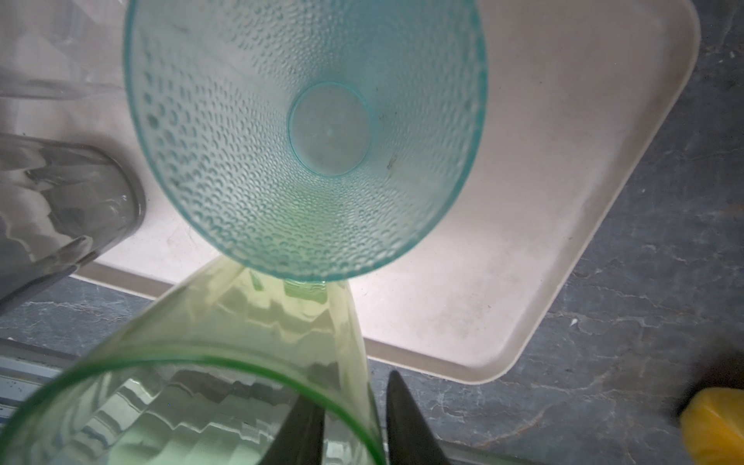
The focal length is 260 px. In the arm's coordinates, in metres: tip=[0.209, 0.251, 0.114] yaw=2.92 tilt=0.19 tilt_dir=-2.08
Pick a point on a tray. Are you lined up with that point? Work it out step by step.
Tray: at (590, 63)
Where the gripper would land: (352, 263)
Gap right in the image ≈ 0.149 m
Gap up in the image ≈ 0.126 m
Image right, in the arm's axes = (cos(yaw), sin(yaw)) = (cos(2.92), sin(2.92)) = (-0.976, 0.220)
Image up, in the arm's axes = (-sin(yaw), cos(yaw)) = (-0.220, -0.976)
Move = gap right × image right + gap up × image up = 0.149 × (-0.976, 0.220) + 0.126 × (-0.220, -0.976) = (-0.173, -0.090) m
Target = tip + move = (0.209, 0.251) + (-0.173, -0.090) = (0.036, 0.161) m
Length of the move = √((-0.173)² + (-0.090)²) = 0.195 m
Lined up (within 0.02 m)? 0.195 ≥ 0.02, so no
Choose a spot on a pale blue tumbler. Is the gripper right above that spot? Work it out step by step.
Pale blue tumbler: at (308, 110)
Where the gripper would land: (352, 263)
Gap right in the image ≈ -0.028 m
Gap up in the image ≈ 0.098 m
Image right, in the arm's axes = (cos(yaw), sin(yaw)) = (cos(2.92), sin(2.92)) = (-0.976, 0.220)
Image up, in the arm's axes = (-sin(yaw), cos(yaw)) = (-0.220, -0.976)
Move = gap right × image right + gap up × image up = -0.028 × (-0.976, 0.220) + 0.098 × (-0.220, -0.976) = (0.006, -0.102) m
Target = tip + move = (0.209, 0.251) + (0.006, -0.102) = (0.215, 0.149) m
Length of the move = √(0.006² + (-0.102)²) = 0.102 m
Lined up (within 0.02 m)? 0.102 ≥ 0.02, so no
